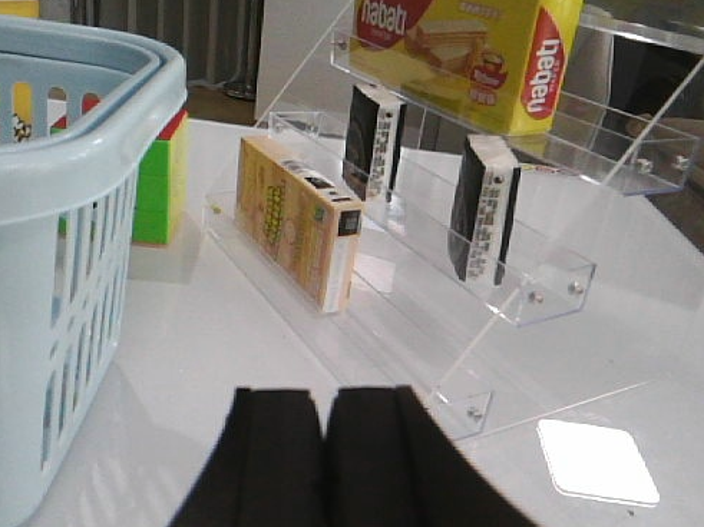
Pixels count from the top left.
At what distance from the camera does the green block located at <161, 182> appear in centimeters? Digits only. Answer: 53.9
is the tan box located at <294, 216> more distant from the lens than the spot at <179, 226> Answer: no
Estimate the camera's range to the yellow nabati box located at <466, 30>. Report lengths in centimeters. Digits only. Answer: 46.7
